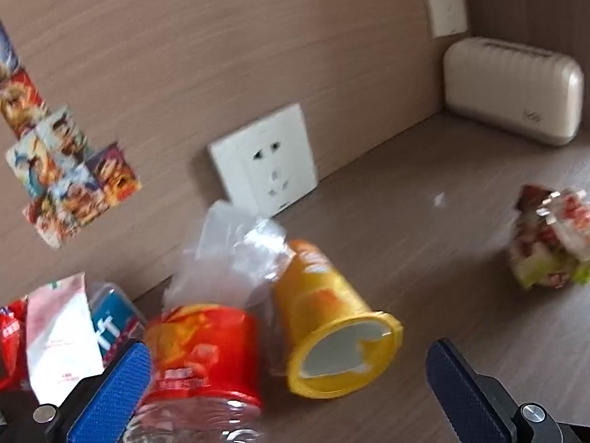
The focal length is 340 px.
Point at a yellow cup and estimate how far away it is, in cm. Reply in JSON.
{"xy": [340, 343], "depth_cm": 15.3}
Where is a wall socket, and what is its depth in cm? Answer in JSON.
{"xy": [264, 162], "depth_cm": 26.9}
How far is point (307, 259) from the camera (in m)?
0.194
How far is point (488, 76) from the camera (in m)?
0.290
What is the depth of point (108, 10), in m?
0.153
